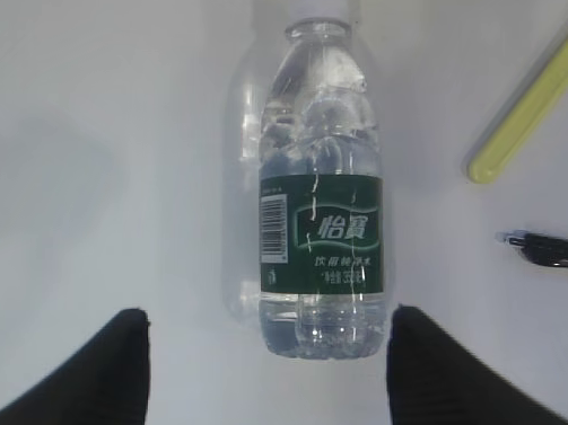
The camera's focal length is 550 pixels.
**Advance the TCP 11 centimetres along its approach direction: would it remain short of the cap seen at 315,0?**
yes

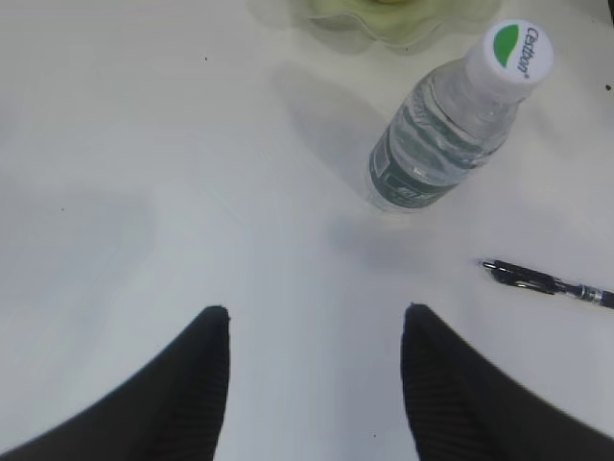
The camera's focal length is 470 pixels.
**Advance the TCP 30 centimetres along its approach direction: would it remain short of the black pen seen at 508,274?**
no

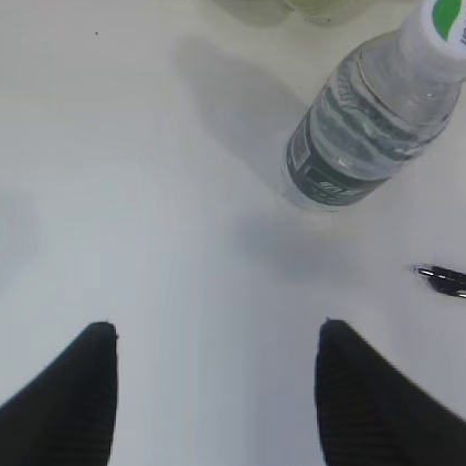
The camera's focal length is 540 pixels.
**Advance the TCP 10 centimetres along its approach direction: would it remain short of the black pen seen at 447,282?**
yes

